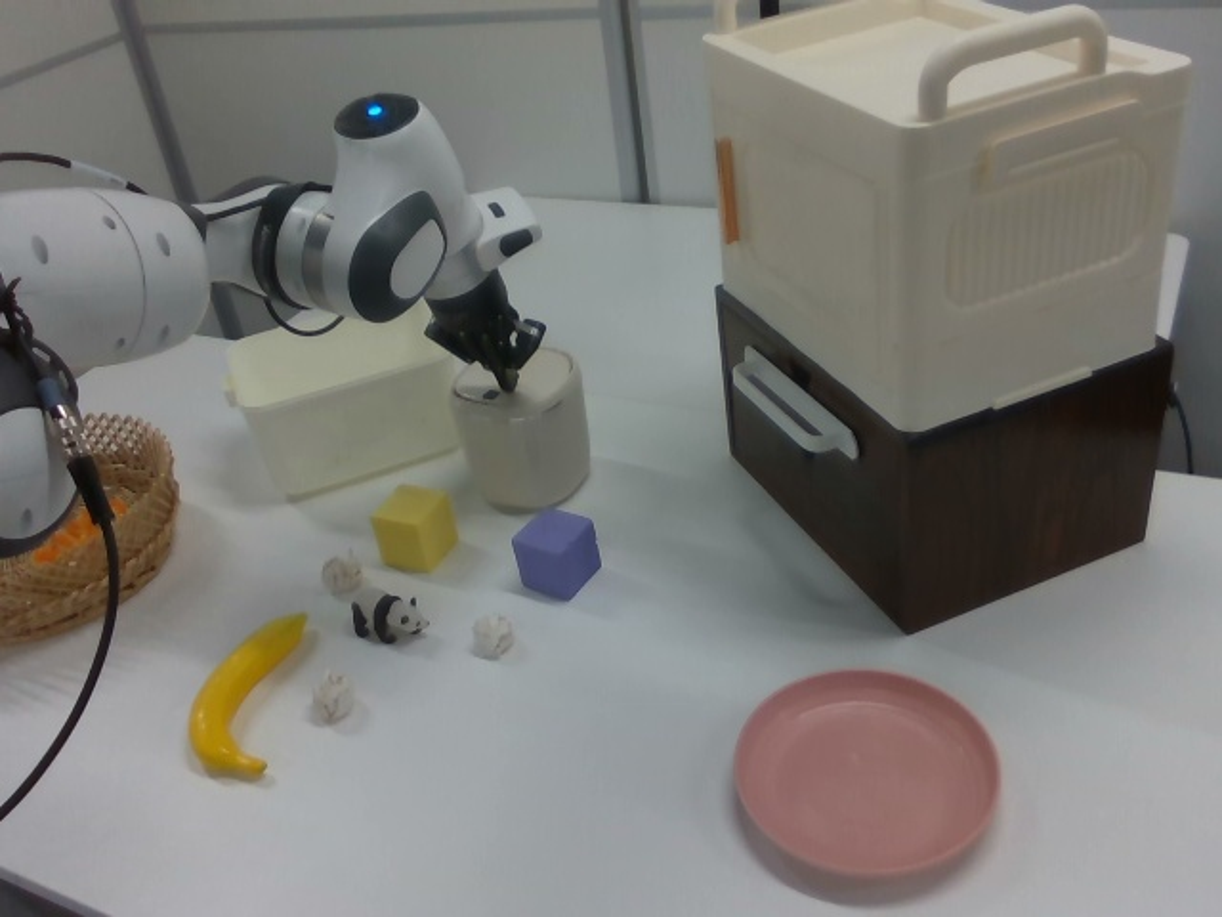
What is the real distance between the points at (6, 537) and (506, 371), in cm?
63.8
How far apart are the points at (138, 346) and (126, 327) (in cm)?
2.0
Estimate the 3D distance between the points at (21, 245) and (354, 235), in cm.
29.1
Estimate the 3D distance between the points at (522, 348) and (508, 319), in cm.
3.4
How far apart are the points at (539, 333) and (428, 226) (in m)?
0.214
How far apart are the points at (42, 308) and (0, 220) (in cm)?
5.2
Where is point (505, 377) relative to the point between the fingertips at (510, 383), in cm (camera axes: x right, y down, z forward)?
-0.3, -0.4, -2.7
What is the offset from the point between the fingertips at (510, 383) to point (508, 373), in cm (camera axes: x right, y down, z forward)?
0.0, -0.8, -2.8
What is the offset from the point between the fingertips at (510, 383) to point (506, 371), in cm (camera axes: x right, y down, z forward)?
-0.1, -1.0, -3.0
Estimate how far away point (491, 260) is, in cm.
103.5
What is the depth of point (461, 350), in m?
1.166
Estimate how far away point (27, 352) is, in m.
0.618
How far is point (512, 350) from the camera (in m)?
1.164
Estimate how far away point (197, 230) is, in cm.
74.7
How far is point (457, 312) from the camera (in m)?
1.064
